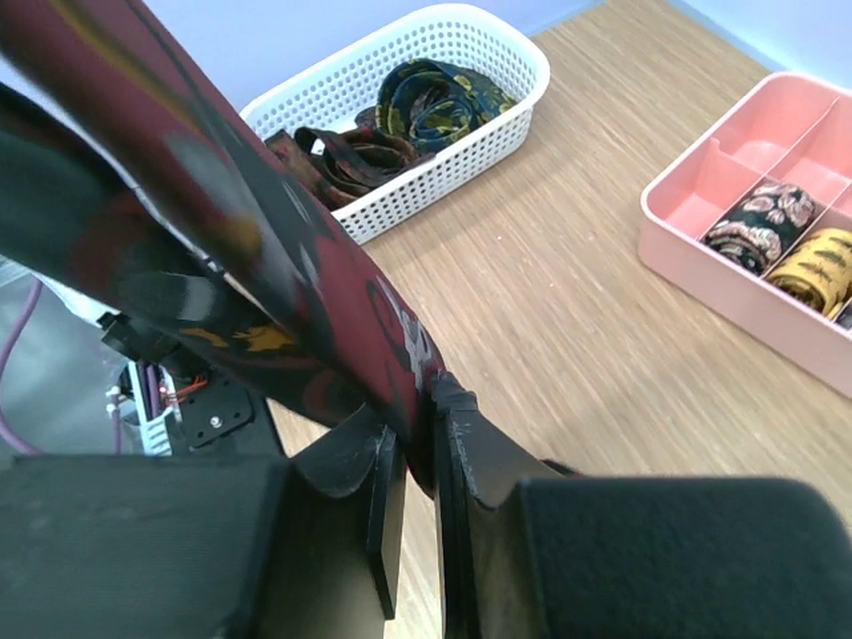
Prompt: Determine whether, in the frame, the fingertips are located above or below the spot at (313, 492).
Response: Above

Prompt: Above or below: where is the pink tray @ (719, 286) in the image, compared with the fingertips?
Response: Above

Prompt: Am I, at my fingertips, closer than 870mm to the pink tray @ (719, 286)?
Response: Yes

